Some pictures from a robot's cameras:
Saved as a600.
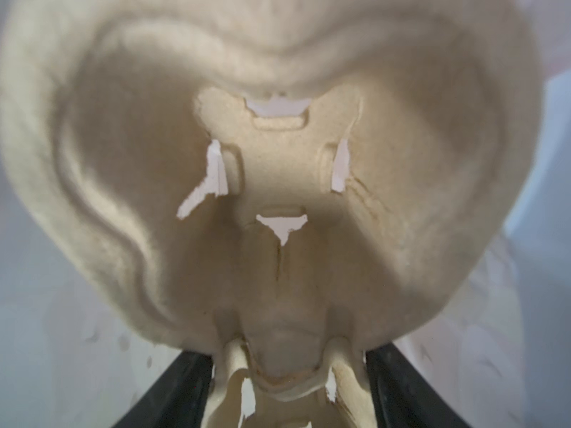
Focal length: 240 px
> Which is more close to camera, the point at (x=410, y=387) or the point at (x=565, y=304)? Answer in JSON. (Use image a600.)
{"answer": "point at (x=410, y=387)"}
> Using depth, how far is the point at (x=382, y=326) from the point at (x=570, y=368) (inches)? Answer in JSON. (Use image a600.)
{"answer_in": 16.2}
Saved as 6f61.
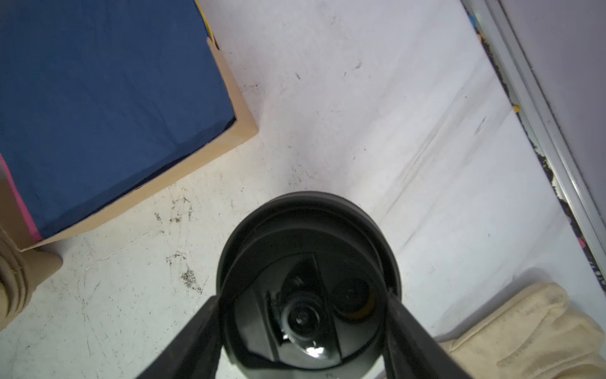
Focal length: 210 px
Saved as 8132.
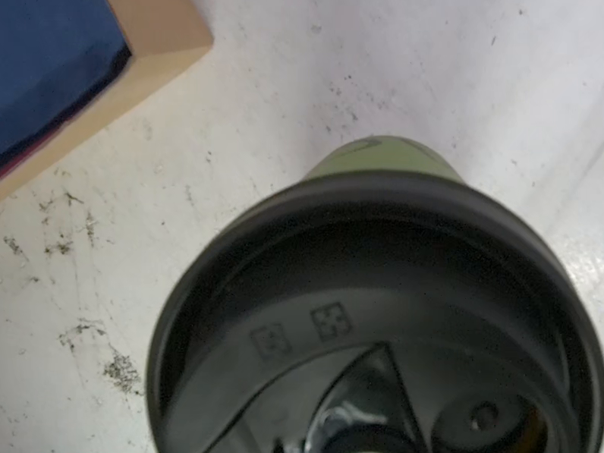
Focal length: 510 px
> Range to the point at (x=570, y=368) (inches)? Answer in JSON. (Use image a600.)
{"answer_in": 11.7}
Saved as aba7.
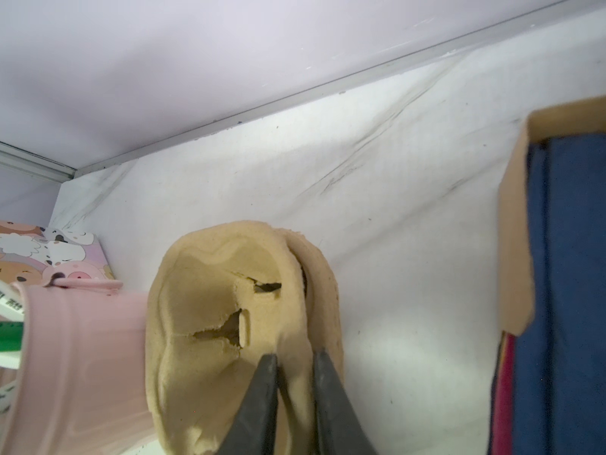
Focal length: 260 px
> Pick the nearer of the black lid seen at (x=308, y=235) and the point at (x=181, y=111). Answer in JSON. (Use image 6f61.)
{"answer": "black lid seen at (x=308, y=235)"}
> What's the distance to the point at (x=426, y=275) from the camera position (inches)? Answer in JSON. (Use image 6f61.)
{"answer_in": 8.2}
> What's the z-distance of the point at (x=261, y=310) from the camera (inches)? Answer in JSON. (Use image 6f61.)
{"answer_in": 3.5}
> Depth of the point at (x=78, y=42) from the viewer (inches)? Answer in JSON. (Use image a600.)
{"answer_in": 1.8}
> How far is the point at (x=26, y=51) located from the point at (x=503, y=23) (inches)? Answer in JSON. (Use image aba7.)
{"answer_in": 15.6}
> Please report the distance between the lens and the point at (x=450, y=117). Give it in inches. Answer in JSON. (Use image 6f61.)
{"answer_in": 7.7}
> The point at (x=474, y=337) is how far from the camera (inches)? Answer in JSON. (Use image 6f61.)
{"answer_in": 7.9}
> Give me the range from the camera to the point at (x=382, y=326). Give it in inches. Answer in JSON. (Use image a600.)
{"answer_in": 3.2}
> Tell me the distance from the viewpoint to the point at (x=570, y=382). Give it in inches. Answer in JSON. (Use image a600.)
{"answer_in": 11.8}
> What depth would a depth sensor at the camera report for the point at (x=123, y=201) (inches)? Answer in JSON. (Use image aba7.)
{"answer_in": 13.4}
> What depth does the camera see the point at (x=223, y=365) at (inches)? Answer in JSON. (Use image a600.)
{"answer_in": 3.2}
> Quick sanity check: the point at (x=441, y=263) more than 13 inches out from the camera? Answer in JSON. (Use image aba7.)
{"answer": false}
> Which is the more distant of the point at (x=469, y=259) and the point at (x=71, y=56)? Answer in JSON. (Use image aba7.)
{"answer": "point at (x=71, y=56)"}
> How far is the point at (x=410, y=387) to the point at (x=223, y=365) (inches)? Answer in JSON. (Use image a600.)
{"answer_in": 2.2}
